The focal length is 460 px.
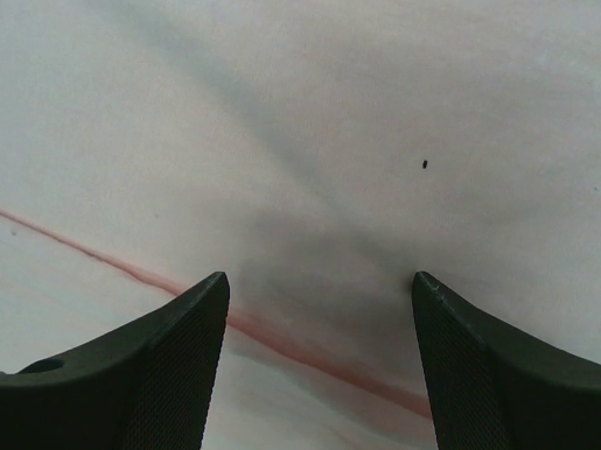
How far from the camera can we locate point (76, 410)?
62 millimetres

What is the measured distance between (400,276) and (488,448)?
7.4cm

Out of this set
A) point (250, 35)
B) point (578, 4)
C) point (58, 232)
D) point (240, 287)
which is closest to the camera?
point (578, 4)

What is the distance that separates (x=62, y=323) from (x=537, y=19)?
214mm

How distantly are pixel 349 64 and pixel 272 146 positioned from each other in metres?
0.036

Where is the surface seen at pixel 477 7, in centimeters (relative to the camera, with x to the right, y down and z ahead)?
(4.9, -6.0, 12.3)

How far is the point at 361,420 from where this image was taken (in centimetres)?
17.1

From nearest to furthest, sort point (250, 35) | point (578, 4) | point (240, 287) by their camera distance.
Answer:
point (578, 4) < point (250, 35) < point (240, 287)

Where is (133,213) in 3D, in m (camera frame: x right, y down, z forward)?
(-0.064, -0.004, 0.178)

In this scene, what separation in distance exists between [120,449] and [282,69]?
0.113 meters

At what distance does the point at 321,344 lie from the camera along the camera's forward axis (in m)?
0.167

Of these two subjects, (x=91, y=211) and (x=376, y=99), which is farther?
(x=91, y=211)

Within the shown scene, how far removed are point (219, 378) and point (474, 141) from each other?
0.432ft

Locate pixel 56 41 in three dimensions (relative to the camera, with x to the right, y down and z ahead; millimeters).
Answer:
(-88, -66, 169)

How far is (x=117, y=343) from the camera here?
0.090 meters

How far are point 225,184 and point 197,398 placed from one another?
7.4 cm

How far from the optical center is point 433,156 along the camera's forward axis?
0.137 m

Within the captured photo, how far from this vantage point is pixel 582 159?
12.4 centimetres

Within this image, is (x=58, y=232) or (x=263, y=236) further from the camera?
(x=58, y=232)

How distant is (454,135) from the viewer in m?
0.134

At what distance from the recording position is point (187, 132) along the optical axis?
0.530ft

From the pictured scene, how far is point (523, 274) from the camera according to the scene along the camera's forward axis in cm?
13.8

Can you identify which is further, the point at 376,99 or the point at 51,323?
the point at 51,323
